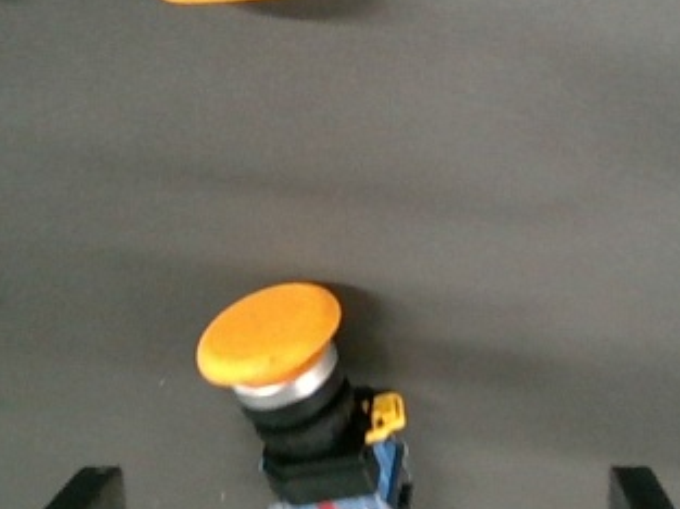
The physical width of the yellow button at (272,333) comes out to 1.4 inches.
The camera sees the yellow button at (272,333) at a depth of 8.6 inches.
